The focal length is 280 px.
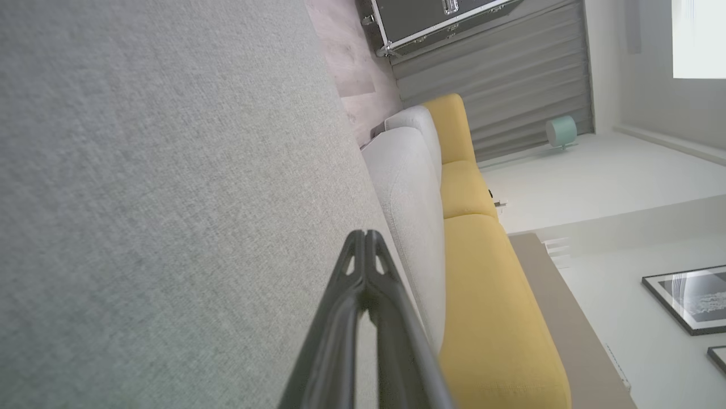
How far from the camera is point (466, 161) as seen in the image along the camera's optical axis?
2.658 metres

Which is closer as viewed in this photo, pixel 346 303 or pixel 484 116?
pixel 346 303

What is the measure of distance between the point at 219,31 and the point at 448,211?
5.687ft

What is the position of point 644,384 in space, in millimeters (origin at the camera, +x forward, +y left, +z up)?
(1057, -1156, -689)

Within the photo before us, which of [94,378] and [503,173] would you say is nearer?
[94,378]

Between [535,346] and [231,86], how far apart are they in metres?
0.991

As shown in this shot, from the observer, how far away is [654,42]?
2219 millimetres

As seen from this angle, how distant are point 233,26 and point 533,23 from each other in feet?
12.240

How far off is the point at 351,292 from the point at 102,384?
0.316ft

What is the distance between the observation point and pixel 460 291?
1098 mm

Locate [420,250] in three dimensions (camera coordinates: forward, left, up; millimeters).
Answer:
(721, -150, -88)

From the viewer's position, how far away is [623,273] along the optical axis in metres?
1.588

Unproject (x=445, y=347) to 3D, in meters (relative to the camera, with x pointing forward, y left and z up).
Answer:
(0.886, -0.266, -0.422)

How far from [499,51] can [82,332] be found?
12.384ft

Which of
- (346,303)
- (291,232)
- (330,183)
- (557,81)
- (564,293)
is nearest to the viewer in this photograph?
(346,303)

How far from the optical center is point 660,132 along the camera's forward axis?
2410 millimetres

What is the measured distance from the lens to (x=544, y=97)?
3072mm

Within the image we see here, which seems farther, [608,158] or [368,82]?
[608,158]

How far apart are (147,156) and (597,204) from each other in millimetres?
2414

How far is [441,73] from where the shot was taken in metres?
3.176

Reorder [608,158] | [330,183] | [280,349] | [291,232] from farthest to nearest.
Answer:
[608,158]
[330,183]
[291,232]
[280,349]

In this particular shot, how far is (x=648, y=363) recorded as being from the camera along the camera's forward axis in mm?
1118

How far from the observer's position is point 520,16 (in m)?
2.796
